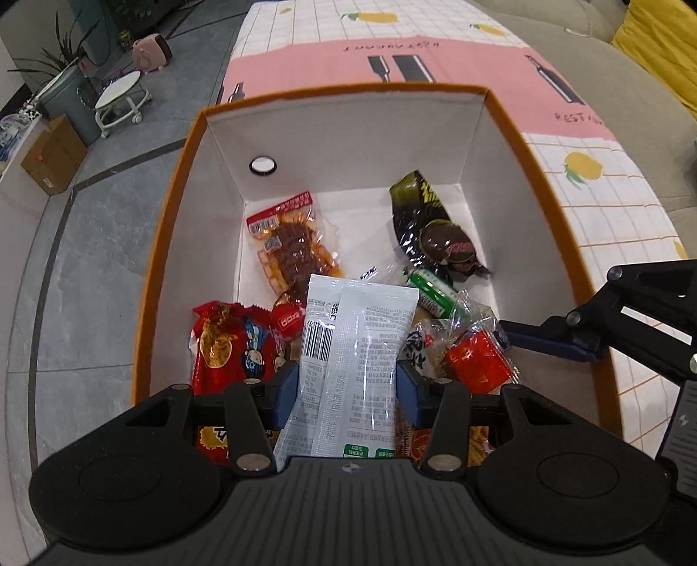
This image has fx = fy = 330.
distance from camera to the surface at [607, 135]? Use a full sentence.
From the viewpoint of this photo, the surface at [607, 135] is 13.0 in away.
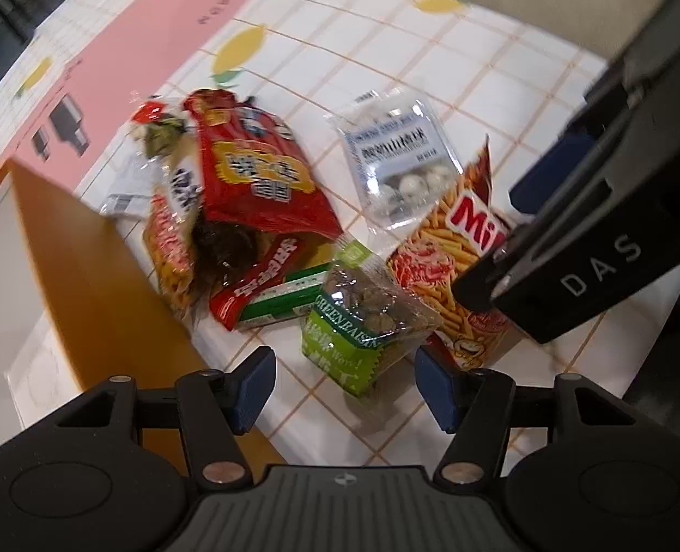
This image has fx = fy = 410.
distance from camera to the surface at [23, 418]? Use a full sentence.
From the viewpoint of this photo, the surface at [23, 418] is 11.0 in away.
